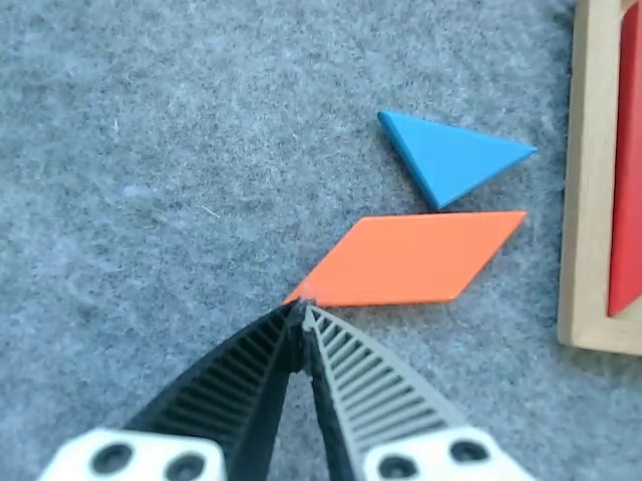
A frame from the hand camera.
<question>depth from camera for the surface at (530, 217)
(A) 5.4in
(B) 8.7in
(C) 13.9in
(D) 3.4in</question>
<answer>(A) 5.4in</answer>
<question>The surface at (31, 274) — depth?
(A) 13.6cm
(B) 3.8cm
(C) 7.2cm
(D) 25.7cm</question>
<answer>(A) 13.6cm</answer>
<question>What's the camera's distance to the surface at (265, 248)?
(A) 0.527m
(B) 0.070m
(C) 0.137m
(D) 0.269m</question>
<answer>(C) 0.137m</answer>
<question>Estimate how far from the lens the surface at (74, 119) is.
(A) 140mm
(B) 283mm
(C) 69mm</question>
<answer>(A) 140mm</answer>
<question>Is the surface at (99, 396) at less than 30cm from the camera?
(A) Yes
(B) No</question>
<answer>(A) Yes</answer>
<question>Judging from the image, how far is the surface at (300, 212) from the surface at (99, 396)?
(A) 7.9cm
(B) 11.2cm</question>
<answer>(A) 7.9cm</answer>
